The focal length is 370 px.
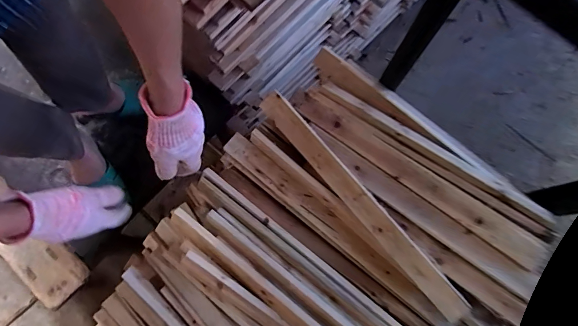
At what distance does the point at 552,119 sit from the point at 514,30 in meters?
0.41

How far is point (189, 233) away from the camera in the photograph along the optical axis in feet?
2.25

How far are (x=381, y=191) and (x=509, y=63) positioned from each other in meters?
1.34

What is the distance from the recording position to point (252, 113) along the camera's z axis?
1138 millimetres

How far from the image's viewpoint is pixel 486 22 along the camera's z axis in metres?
1.66

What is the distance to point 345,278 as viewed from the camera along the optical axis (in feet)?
2.26

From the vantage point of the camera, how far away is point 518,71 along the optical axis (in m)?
1.61

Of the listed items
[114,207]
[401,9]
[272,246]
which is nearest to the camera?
[114,207]

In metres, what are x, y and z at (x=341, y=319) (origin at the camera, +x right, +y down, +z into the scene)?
(0.093, 0.275, 0.655)

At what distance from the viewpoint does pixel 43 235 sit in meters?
0.45

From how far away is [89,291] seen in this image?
1419mm

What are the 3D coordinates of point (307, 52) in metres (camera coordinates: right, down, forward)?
(0.056, -0.331, 1.115)

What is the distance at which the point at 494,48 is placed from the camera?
162.9cm

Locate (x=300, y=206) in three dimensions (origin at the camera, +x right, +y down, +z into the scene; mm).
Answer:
(22, 81, 694)

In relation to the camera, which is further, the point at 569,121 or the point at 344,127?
the point at 569,121

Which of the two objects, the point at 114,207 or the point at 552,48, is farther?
the point at 552,48

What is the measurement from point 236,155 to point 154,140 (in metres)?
0.26

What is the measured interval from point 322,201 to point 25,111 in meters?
0.53

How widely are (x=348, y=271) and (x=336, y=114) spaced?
0.964 ft

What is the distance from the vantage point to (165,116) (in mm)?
418

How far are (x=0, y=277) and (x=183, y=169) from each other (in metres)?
1.40

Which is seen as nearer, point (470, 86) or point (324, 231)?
point (324, 231)

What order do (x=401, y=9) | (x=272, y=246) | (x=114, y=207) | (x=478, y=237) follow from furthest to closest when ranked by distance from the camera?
(x=401, y=9), (x=272, y=246), (x=478, y=237), (x=114, y=207)
